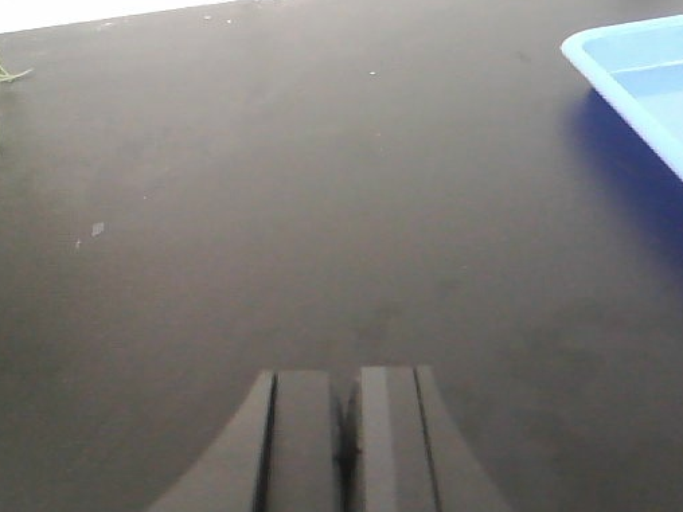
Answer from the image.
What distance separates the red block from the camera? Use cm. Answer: I can't spot any red block.
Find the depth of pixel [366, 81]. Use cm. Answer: 55.3 cm
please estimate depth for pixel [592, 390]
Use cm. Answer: 26.4 cm
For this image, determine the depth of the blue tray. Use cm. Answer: 47.9 cm
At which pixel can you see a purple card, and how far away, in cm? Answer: I can't find the purple card in this picture.
